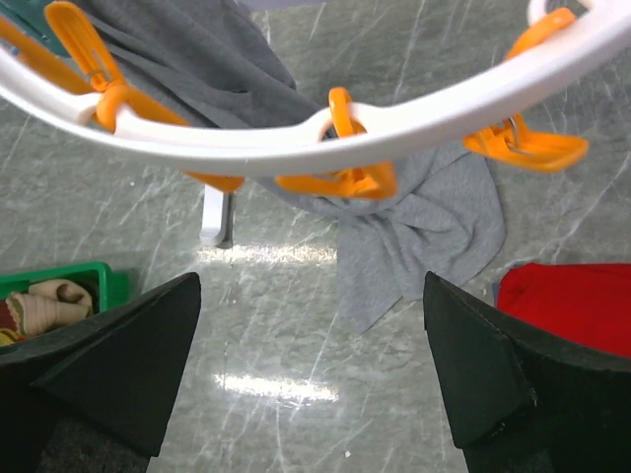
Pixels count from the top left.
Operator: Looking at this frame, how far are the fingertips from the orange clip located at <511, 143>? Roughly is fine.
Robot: 3 inches
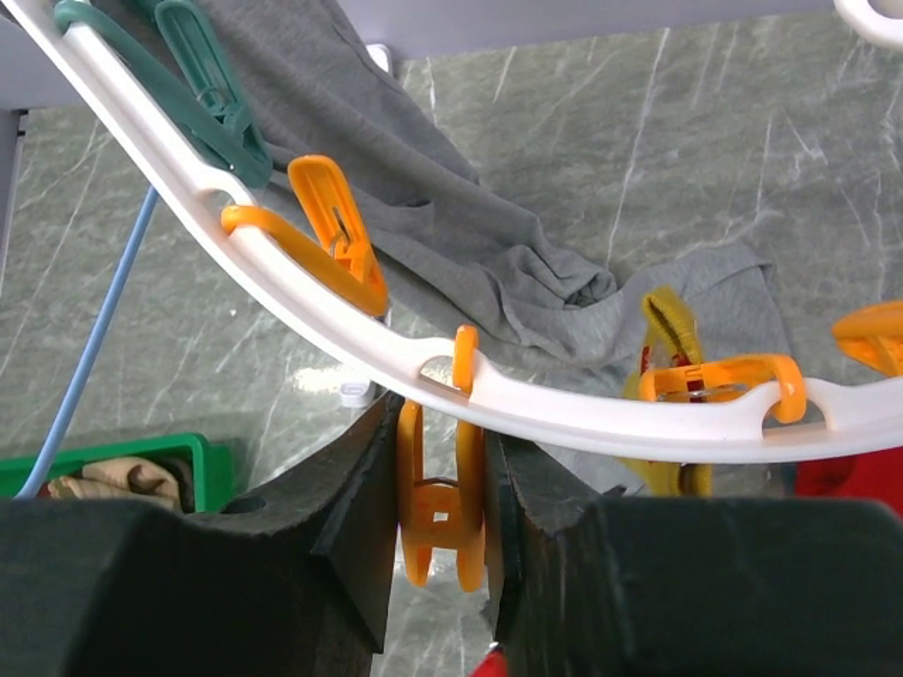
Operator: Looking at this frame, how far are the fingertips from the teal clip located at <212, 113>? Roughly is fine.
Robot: 4 inches
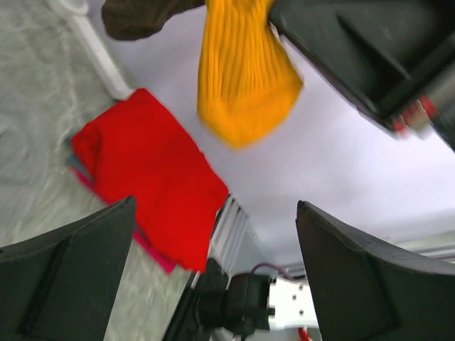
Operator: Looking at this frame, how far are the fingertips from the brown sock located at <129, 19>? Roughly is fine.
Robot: 7 inches
